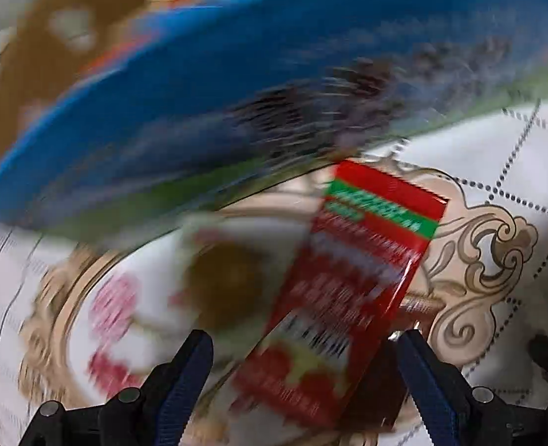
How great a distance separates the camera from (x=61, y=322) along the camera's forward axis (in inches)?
6.63

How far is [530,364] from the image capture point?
11.4cm

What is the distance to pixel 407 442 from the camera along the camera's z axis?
5.06 inches

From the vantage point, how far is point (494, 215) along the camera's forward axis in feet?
0.423

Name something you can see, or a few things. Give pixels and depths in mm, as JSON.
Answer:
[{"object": "blue box", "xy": [302, 65], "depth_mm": 69}, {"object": "red packet", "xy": [346, 297], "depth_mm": 136}]

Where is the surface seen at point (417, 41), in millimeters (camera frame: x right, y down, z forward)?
(37, -51, 66)

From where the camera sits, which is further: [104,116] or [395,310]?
[395,310]

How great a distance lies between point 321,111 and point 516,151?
0.410 ft

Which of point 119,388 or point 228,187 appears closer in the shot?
point 228,187

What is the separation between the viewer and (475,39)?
0.065 meters

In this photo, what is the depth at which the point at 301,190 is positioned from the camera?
0.153m

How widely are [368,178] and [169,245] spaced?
0.365ft

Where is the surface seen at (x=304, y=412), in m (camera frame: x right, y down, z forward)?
(0.014, 0.096, 0.133)

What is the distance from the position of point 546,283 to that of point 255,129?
0.171 metres

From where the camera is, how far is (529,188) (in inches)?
4.89

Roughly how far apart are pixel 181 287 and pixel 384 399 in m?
0.125

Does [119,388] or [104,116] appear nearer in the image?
[104,116]

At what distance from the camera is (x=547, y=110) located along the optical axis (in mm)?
125
